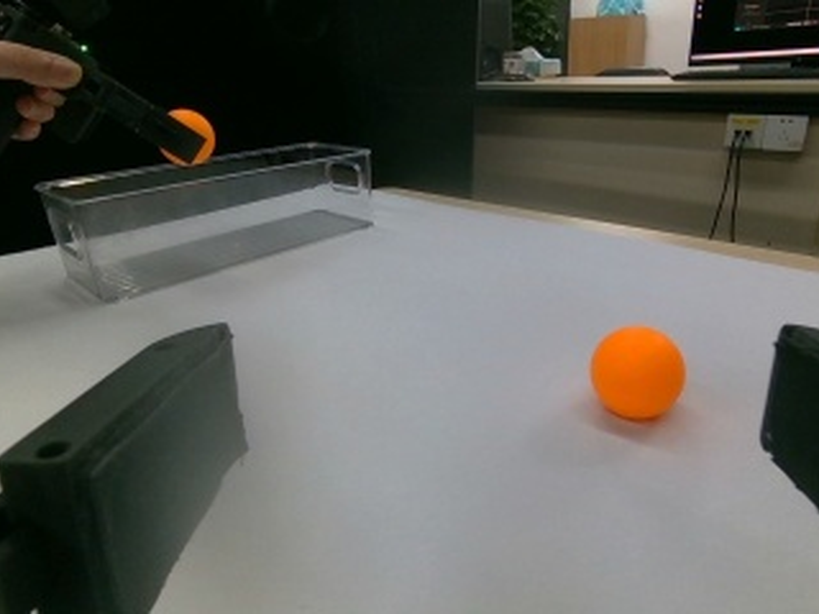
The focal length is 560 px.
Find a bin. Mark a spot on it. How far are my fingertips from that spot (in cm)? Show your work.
Where the fingertips would meet: at (493, 339), depth ≈ 11.2 cm
Bin: at (208, 213), depth ≈ 41.8 cm
Ahead = object depth − fingertip depth = 41.8 − 11.2 = 30.6 cm
Right of the fingertips ≈ -19.0 cm
Down from the fingertips ≈ -7.7 cm
Straight-line distance = √(ahead² + right² + down²) = √(30.6² + (-19.0)² + (-7.7)²) = 36.8 cm
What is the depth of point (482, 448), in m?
0.229
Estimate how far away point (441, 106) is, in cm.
123.7
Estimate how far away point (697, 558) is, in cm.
17.5
